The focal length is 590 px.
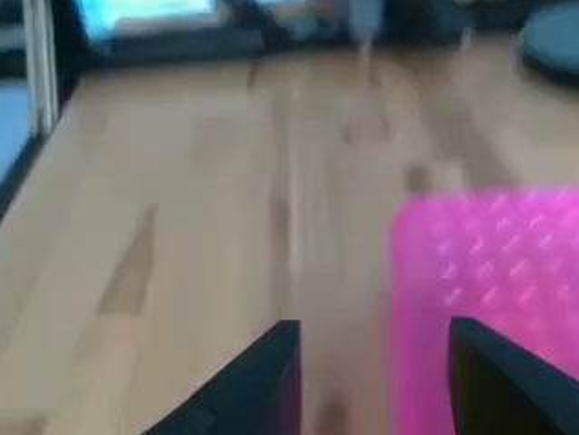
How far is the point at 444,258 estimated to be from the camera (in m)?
0.286

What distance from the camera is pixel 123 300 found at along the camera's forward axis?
0.378m

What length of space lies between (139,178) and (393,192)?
0.661 feet

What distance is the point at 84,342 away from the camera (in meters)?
0.354

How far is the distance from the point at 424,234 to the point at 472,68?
0.320 m

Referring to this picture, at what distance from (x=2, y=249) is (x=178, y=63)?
0.955ft

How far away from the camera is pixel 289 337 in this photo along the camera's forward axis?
0.319ft

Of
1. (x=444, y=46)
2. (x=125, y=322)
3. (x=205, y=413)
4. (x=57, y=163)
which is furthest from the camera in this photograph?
(x=444, y=46)

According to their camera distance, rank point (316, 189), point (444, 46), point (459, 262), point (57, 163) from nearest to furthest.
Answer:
point (459, 262)
point (316, 189)
point (57, 163)
point (444, 46)

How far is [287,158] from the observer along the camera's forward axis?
18.91 inches

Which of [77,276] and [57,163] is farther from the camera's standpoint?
[57,163]

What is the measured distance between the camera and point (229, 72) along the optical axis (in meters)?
0.608

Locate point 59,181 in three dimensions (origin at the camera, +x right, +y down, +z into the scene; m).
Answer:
(-0.185, -0.028, 0.485)

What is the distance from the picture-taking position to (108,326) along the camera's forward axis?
36.3 centimetres

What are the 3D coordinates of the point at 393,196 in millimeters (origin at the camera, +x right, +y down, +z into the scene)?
(76, -15, 429)

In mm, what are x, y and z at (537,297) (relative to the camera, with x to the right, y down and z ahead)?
(111, 35, 258)

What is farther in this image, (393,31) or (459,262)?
(393,31)

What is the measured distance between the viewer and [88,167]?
49.8 cm

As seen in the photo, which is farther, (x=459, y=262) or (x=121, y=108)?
(x=121, y=108)

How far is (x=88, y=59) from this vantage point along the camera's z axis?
1.994ft

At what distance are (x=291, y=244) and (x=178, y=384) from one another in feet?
0.408

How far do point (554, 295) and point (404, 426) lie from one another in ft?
0.317
